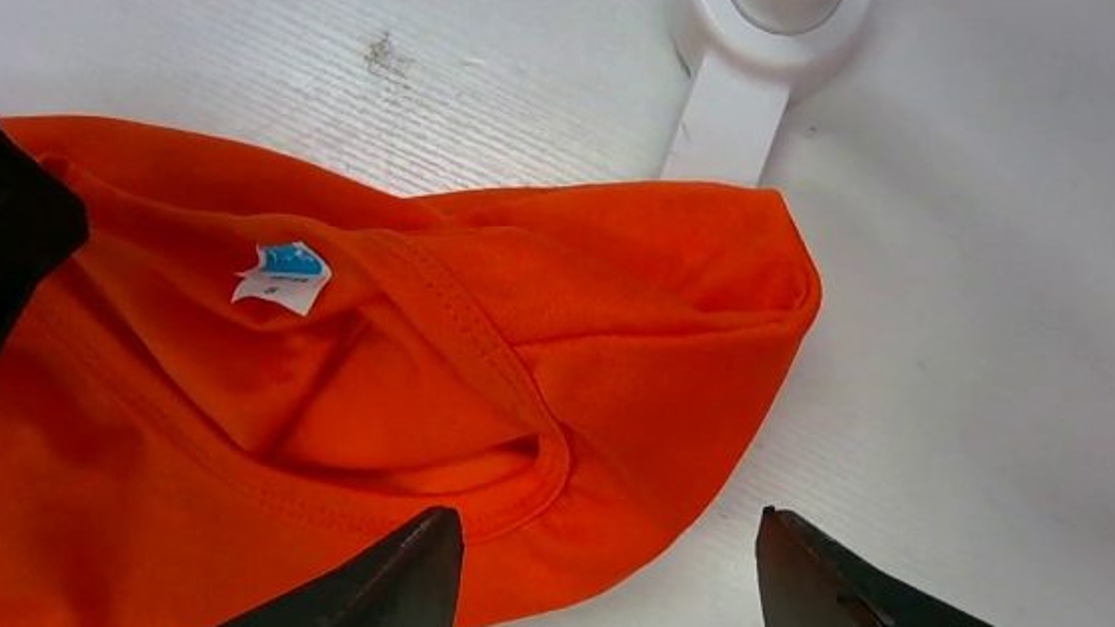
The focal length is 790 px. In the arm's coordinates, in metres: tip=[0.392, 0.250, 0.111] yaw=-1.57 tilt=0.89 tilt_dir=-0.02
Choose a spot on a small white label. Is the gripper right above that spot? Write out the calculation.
Small white label: at (289, 277)
Where the gripper would land: (602, 501)
Error right in the picture: about -0.084 m
Error up in the picture: about 0.060 m
Picture right, in the arm's axes = (cos(yaw), sin(yaw)) = (cos(-1.57), sin(-1.57)) = (0.001, -1.000)
Picture up, in the arm's axes = (-sin(yaw), cos(yaw)) = (1.000, 0.001)
Move = error right * picture right + error up * picture up = -0.084 * (0.001, -1.000) + 0.060 * (1.000, 0.001) = (0.060, 0.084) m
Goal = tip + move = (0.392, 0.250) + (0.060, 0.084) = (0.452, 0.334) m
Distance to move = sqrt(0.060^2 + 0.084^2) = 0.103 m
Lined up (within 0.02 m)? 0.103 >= 0.02, so no
